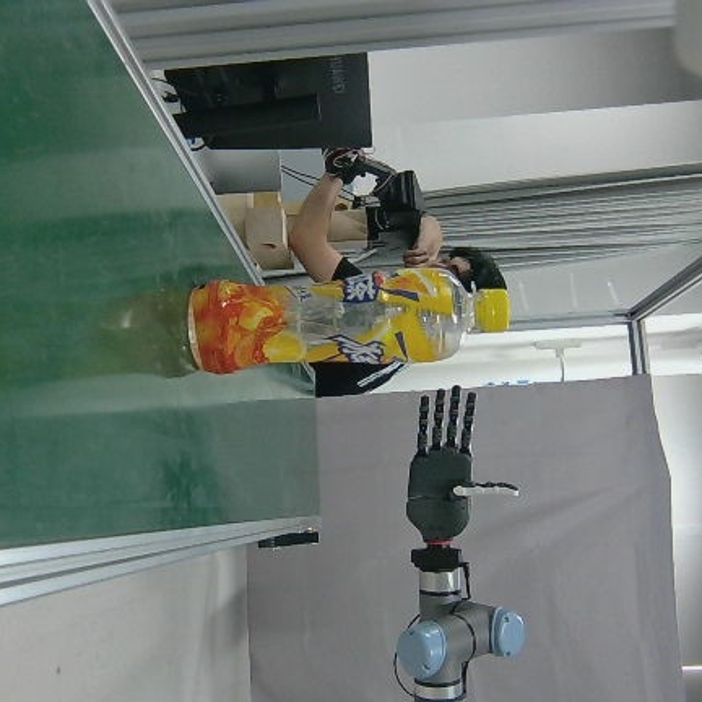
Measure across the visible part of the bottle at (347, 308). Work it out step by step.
Physical size ≈ 6.3 cm
Edge pixels: (346, 278), (351, 361)
Size in pixels = sqrt((351 - 346)^2 + (361 - 278)^2) = 83 px
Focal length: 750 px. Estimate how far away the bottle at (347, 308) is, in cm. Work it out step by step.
Depth = focal length * physical size / size in pixels = 750 * 6.3 / 83 = 56.9 cm
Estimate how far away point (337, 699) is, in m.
1.61
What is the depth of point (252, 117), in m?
1.19
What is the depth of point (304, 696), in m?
1.62
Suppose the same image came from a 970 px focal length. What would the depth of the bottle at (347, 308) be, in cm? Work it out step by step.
Depth = focal length * physical size / size in pixels = 970 * 6.3 / 83 = 73.6 cm
